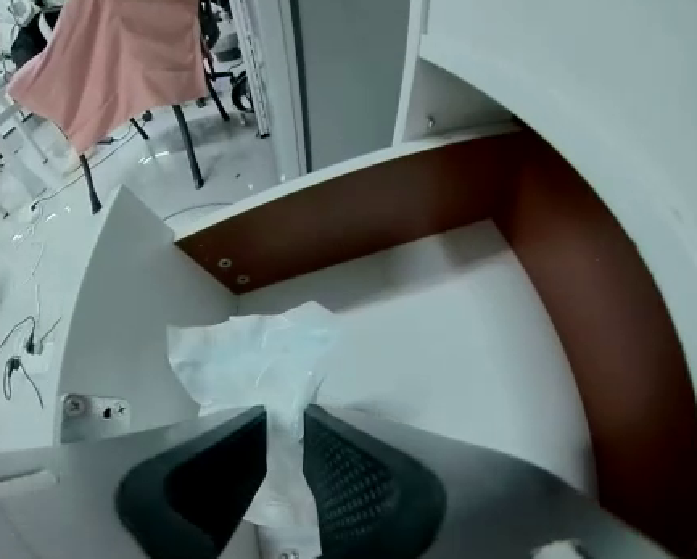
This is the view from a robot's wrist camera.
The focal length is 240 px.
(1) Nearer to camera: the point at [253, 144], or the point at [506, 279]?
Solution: Should be the point at [506, 279].
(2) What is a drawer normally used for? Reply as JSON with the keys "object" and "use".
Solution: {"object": "drawer", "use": "storing things"}
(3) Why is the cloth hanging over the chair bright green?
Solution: It isn't green; it's pink.
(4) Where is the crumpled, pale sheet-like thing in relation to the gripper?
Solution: It is held between the two dark fingertips of the gripper, over the open drawer.
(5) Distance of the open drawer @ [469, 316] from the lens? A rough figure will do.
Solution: Roughly 207 mm.
